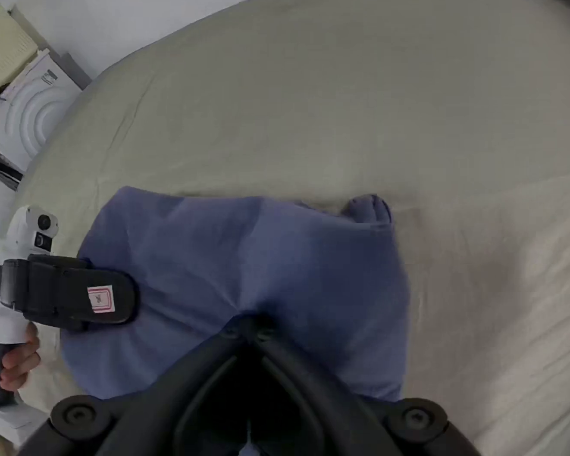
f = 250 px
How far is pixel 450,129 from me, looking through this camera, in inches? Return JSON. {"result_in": 6.0}
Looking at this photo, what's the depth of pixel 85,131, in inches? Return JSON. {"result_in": 16.5}
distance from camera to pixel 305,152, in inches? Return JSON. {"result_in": 7.2}
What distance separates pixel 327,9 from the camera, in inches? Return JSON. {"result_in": 12.3}
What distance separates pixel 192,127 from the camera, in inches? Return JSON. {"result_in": 9.7}
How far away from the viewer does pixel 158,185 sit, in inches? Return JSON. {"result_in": 8.7}
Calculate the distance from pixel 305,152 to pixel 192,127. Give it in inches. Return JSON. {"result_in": 5.7}
